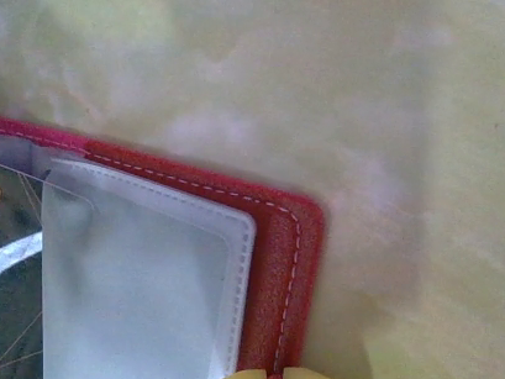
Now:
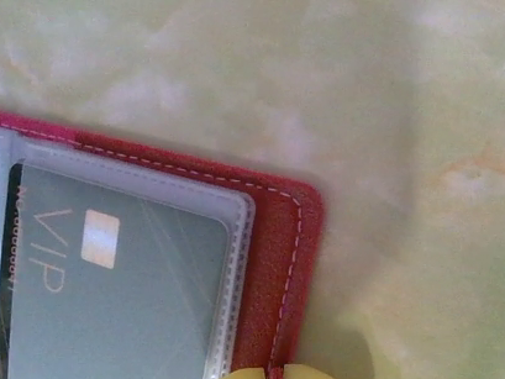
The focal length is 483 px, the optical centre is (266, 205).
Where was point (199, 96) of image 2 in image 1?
[268, 134]
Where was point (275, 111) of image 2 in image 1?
[355, 153]
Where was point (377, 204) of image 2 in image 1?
[474, 263]
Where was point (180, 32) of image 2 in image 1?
[246, 62]
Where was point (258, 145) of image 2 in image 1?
[335, 189]
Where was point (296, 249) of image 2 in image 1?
moved
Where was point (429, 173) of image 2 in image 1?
out of view
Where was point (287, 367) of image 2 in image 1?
on the gripper
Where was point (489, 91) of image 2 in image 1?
out of view
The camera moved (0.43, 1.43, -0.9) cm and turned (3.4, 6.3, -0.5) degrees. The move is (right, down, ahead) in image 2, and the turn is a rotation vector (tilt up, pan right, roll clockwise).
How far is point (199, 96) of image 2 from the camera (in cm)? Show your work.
Same point in image 1: (268, 134)
Lens distortion: small
With the camera's turn undone = (268, 134) rotated by (-3.4, -6.3, 0.5) degrees = (215, 163)
Shift in y = 163 - 96 = 67 px
Pixels from centre = 163 - 205 = -42 px
Depth = (focal length · move down - pixels from centre · move ahead) / shift = (483 · 1.43 - (-42) · (-0.9)) / 67 = (690.69 - 37.8) / 67 = 652.89 / 67 = 9.7 cm
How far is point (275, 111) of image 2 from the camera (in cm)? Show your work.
Same point in image 1: (355, 153)
Lens distortion: small
With the camera's turn undone = (355, 153) rotated by (-3.4, -6.3, 0.5) degrees = (301, 183)
Shift in y = 183 - 111 = 72 px
Pixels from centre = 183 - 205 = -22 px
Depth = (focal length · move down - pixels from centre · move ahead) / shift = (483 · 1.43 - (-22) · (-0.9)) / 72 = (690.69 - 19.8) / 72 = 670.89 / 72 = 9.3 cm
